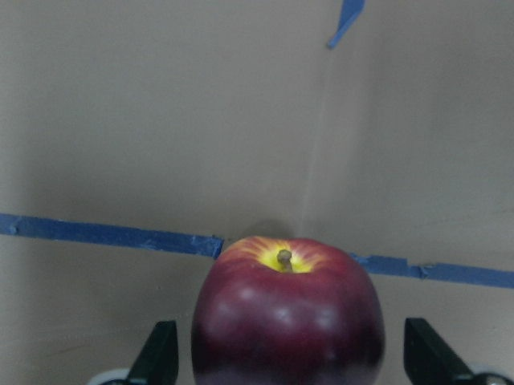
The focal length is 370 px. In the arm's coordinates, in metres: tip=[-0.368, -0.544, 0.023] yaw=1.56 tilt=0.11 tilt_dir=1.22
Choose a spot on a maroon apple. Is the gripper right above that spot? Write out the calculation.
Maroon apple: at (287, 312)
Going straight down, the gripper lands at: (278, 298)
Error right in the image ~ -0.005 m, after correcting for the viewing angle (in raw pixels, the point is right of the landing spot)
Error up in the image ~ 0.025 m, after correcting for the viewing angle (in raw pixels, the point is below the landing spot)
Image right, in the arm's axes = (cos(yaw), sin(yaw)) = (cos(1.56), sin(1.56)) = (0.011, 1.000)
Image up, in the arm's axes = (-sin(yaw), cos(yaw)) = (-1.000, 0.011)
Move = error right * image right + error up * image up = -0.005 * (0.011, 1.000) + 0.025 * (-1.000, 0.011) = (-0.025, -0.005) m
Goal = tip + move = (-0.368, -0.544) + (-0.025, -0.005) = (-0.393, -0.549) m
Distance to move = sqrt((-0.025)**2 + (-0.005)**2) = 0.025 m
Lined up (within 0.02 m)? 0.025 >= 0.02, so no
